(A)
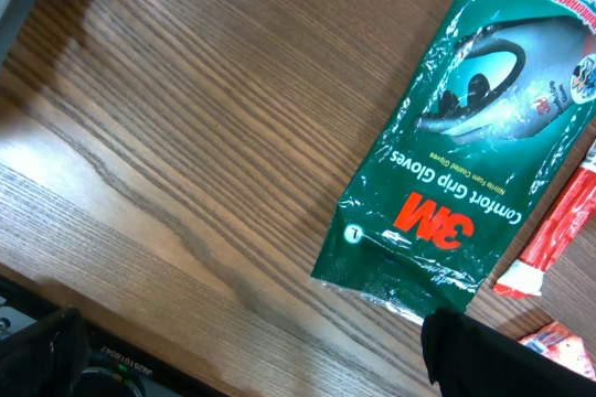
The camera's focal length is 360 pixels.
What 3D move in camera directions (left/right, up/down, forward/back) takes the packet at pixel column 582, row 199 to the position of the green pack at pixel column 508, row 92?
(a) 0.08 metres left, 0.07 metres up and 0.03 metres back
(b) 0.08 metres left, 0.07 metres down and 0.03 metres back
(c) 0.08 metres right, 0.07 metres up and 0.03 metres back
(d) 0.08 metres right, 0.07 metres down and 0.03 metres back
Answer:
(a)
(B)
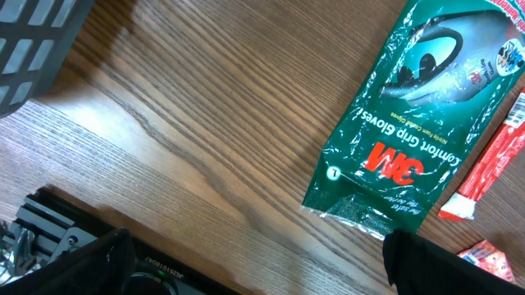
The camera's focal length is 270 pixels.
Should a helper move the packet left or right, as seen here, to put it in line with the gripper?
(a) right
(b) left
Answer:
(b)
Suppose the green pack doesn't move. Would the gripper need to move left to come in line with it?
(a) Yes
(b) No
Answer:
(b)
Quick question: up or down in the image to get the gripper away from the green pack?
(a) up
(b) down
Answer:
(b)
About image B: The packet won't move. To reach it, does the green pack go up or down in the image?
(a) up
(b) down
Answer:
(b)
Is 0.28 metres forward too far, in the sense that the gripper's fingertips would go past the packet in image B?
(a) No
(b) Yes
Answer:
(b)
